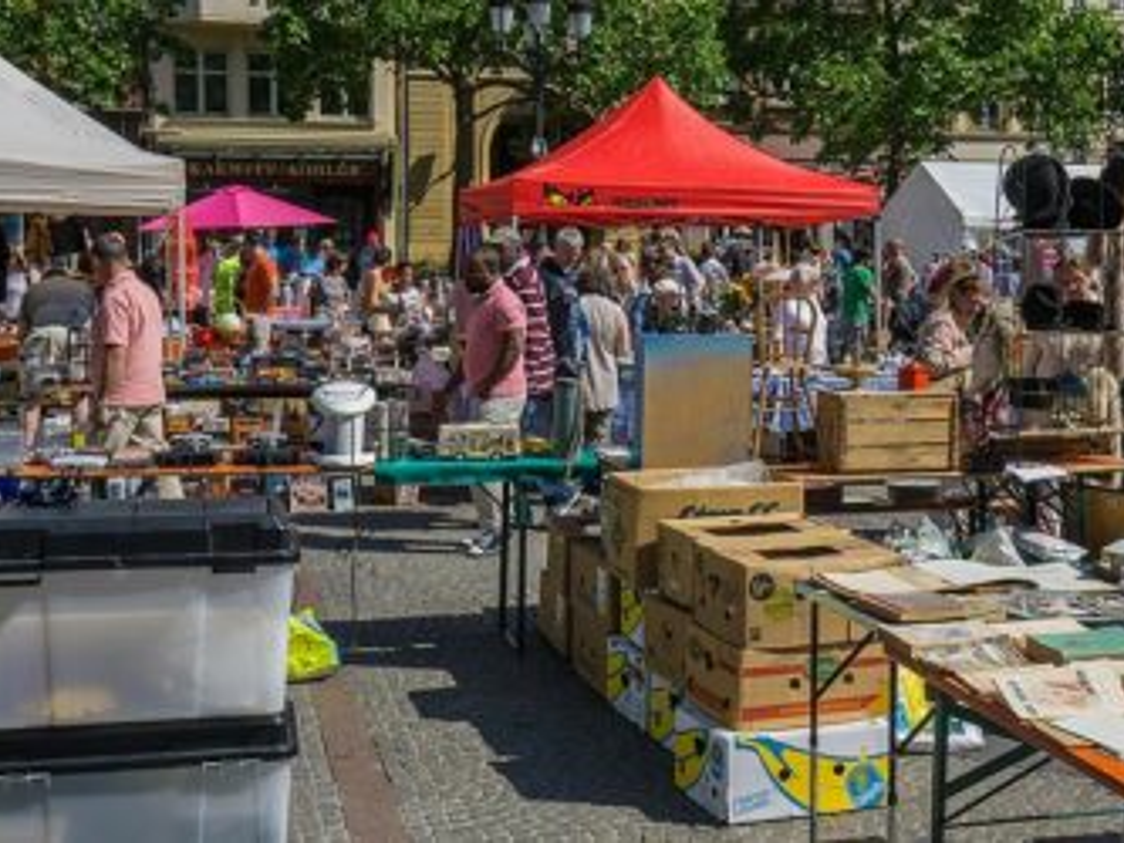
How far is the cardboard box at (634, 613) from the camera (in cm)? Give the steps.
Edge pixels: (633, 588), (633, 646)
Actual size ≈ 24.2 cm
Size in pixels = 646 − 588 = 58 px
Focal length ≈ 1890 px
Distance = focal length × actual size ÷ size in pixels = 1890 × 24.2 ÷ 58 = 788.6 cm
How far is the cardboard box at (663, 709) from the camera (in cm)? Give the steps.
Edge pixels: (666, 678), (660, 745)
Actual size ≈ 26.5 cm
Size in pixels = √((666 − 660)² + (745 − 678)²) = 67 px
Distance = focal length × actual size ÷ size in pixels = 1890 × 26.5 ÷ 67 = 747.5 cm
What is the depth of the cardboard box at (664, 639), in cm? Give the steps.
Edge pixels: (666, 599), (666, 679)
Actual size ≈ 30.6 cm
Size in pixels = 679 − 599 = 80 px
Distance = focal length × actual size ÷ size in pixels = 1890 × 30.6 ÷ 80 = 722.9 cm
